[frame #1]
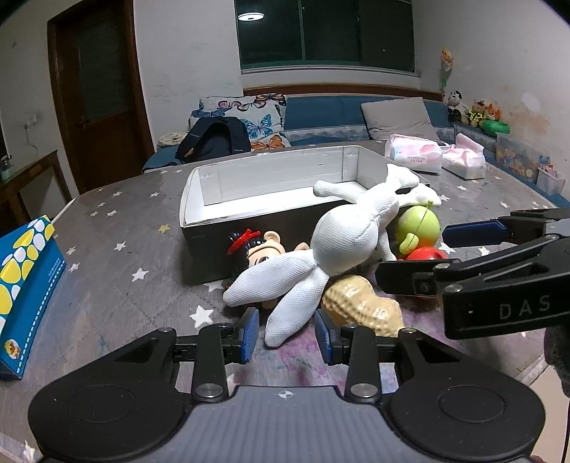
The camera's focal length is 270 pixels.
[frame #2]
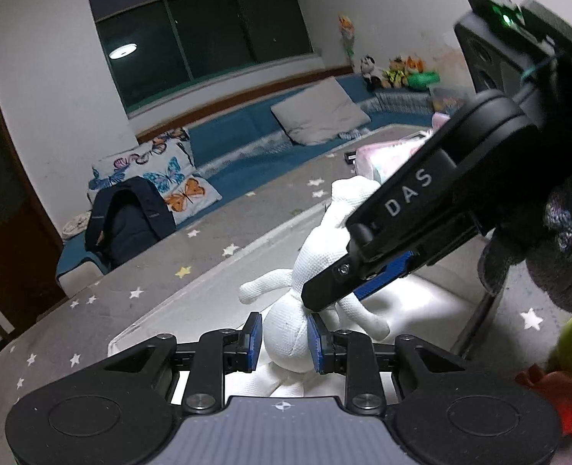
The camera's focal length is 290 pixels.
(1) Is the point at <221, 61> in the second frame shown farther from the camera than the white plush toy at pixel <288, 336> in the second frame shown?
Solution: yep
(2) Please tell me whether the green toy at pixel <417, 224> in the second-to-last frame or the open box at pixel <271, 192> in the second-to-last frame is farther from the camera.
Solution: The open box sits farther back.
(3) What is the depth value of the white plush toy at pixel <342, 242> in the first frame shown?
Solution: Roughly 19.5 cm.
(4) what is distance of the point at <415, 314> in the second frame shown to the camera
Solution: Roughly 22.8 cm.
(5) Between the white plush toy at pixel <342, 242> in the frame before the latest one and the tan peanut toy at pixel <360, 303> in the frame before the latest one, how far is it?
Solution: I get 4.8 cm.
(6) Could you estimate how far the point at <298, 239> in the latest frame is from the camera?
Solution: I'd say 28.6 cm.
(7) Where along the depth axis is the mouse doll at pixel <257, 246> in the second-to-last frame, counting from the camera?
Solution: Roughly 22.6 cm from the viewpoint.
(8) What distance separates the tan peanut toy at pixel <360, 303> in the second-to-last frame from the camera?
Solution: I'd estimate 19.5 cm.
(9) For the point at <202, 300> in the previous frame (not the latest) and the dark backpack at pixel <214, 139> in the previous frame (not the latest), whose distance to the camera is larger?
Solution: The more distant is the dark backpack at pixel <214, 139> in the previous frame (not the latest).
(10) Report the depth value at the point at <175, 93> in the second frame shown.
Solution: I'd say 210.9 cm.
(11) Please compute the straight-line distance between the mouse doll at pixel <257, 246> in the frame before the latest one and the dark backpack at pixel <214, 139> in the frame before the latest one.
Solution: It's about 128.2 cm.
